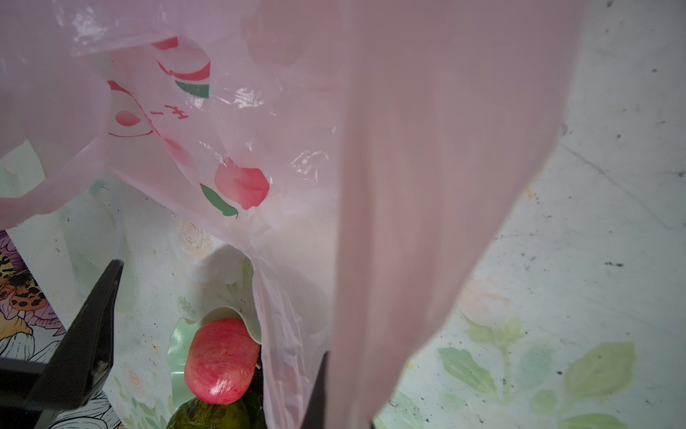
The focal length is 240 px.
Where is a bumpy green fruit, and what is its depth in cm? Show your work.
Pixel: (196, 414)
Opposite edges: (174, 413), (248, 413)
Size in the image = 248 − 174 = 74 px
Real size ≈ 6.5 cm
Distance = focal length × real size ÷ size in the image = 240 × 6.5 ÷ 74 = 21.1 cm
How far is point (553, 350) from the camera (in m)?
0.178
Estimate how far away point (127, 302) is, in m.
0.399
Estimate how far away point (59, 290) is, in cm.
49.4
